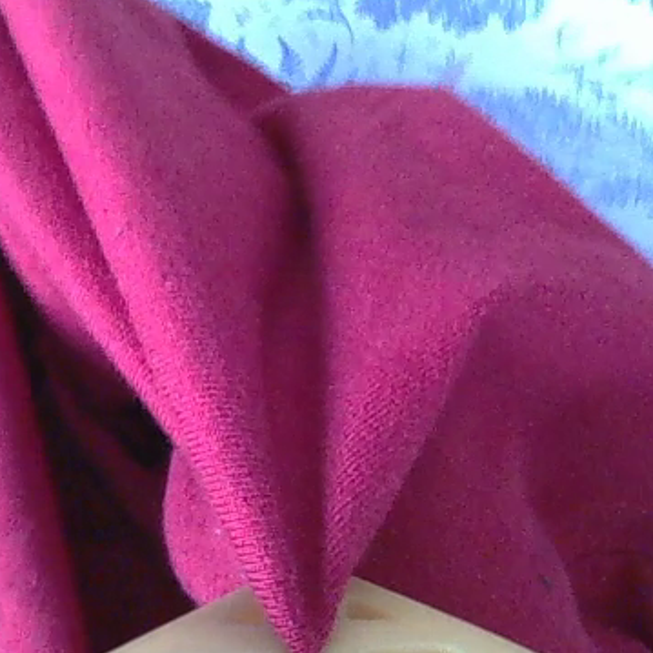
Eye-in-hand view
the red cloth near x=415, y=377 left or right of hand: right
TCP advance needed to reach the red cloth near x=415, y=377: 7 millimeters
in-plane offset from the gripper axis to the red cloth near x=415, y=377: right 13 millimeters / up 31 millimeters
